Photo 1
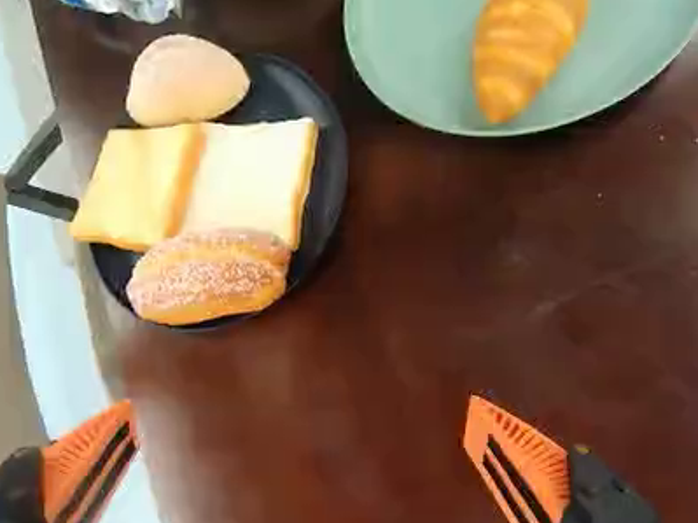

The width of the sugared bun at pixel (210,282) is 6.1 cm.
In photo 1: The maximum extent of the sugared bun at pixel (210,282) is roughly 12.6 cm.
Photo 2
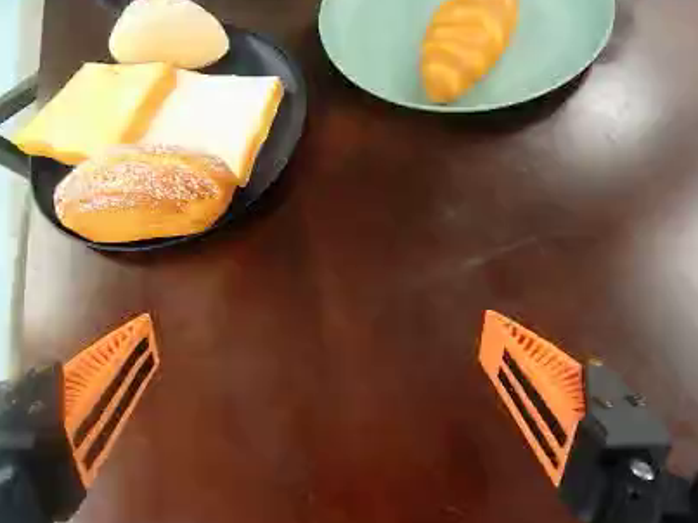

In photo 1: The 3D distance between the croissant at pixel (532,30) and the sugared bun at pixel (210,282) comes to 27.1 cm.
